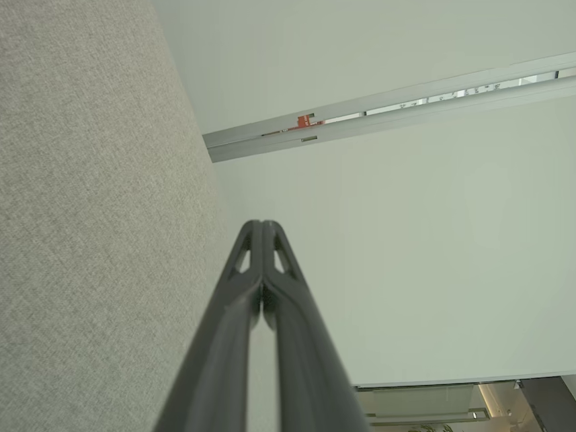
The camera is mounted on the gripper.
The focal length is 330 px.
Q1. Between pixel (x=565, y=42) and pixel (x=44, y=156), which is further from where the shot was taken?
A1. Pixel (x=565, y=42), by depth.

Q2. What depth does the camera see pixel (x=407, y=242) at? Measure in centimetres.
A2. Roughly 88.2 centimeters from the viewpoint.

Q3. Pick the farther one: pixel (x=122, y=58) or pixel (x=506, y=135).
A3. Probably pixel (x=506, y=135).

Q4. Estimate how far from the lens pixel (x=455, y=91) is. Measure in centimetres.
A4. 68.1 centimeters, roughly.

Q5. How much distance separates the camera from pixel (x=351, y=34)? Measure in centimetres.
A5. Maybe 62.2 centimeters.

